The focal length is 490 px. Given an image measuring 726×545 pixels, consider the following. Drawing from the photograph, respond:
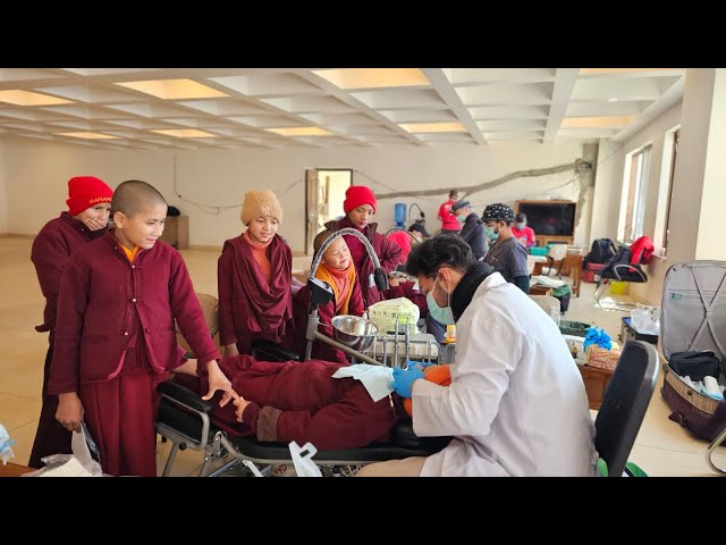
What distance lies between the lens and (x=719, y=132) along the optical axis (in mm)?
3953

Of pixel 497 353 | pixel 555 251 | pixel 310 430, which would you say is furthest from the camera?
pixel 555 251

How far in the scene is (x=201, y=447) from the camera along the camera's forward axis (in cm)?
170

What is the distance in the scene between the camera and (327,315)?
105 inches

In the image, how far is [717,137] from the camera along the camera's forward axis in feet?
13.0

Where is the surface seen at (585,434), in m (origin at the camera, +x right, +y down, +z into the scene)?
(0.62, 0.45, 1.37)

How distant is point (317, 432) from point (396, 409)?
0.27 m

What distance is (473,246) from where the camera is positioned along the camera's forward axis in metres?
5.62

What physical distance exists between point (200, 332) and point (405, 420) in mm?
869

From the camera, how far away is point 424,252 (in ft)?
5.33

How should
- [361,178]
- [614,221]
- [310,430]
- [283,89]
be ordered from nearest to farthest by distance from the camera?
[310,430] < [283,89] < [614,221] < [361,178]

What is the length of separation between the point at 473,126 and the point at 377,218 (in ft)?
12.6

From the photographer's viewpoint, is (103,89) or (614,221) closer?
(103,89)

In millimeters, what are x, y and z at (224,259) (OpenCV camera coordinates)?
(-712, -67, 2518)

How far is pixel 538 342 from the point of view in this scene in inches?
52.6

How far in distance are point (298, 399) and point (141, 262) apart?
750 mm

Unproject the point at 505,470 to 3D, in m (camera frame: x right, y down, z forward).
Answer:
(0.39, 0.55, 1.36)

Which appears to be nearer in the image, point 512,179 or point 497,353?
point 497,353

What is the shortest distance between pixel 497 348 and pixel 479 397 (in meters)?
0.14

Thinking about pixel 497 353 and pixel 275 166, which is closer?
pixel 497 353

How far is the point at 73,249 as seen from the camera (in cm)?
218

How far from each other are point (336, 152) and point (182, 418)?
10428 mm

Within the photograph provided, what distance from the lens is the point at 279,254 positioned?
2654 millimetres
